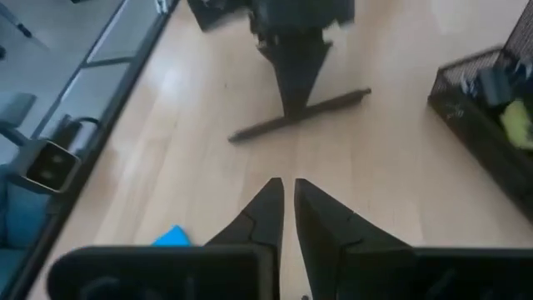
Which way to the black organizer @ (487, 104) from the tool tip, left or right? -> right
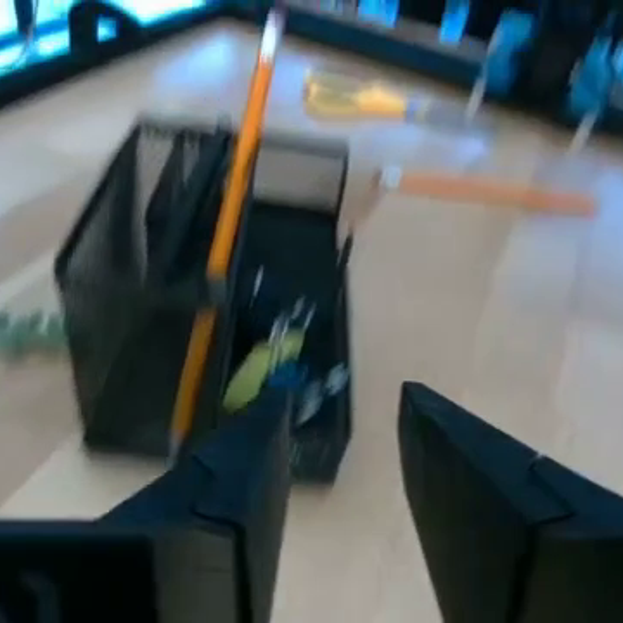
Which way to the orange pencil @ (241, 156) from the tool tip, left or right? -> left
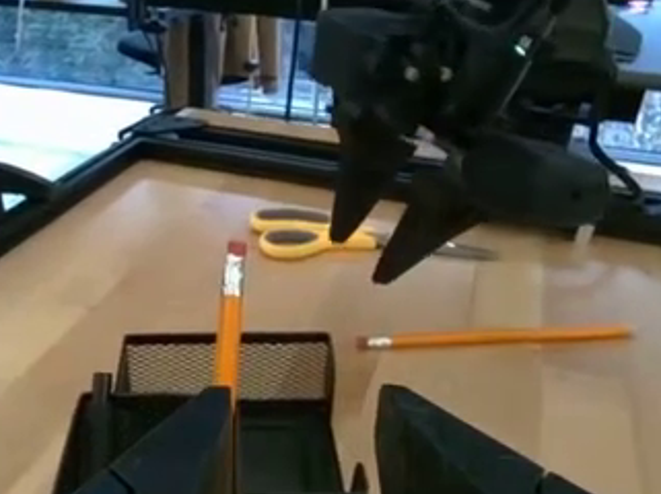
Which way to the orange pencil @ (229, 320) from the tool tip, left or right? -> left
